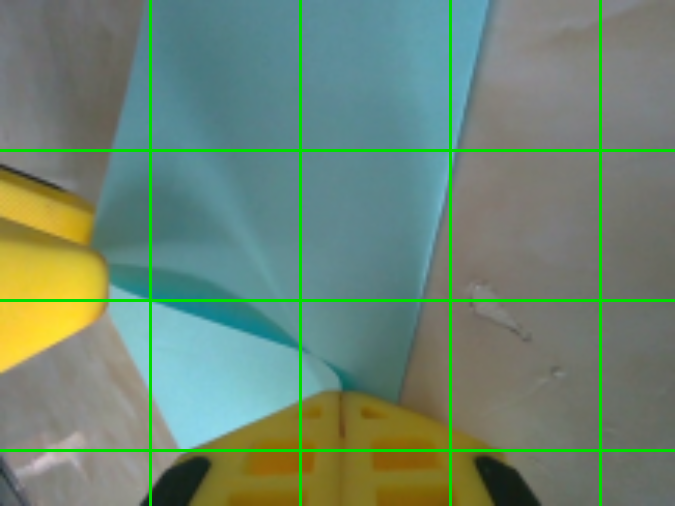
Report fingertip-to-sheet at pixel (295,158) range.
~5.9 cm
